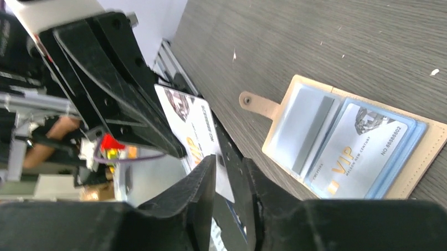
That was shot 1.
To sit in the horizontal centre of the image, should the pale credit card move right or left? left
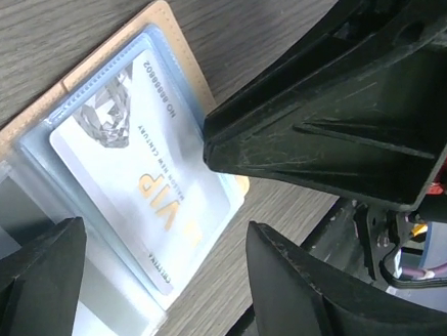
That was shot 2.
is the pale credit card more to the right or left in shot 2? left
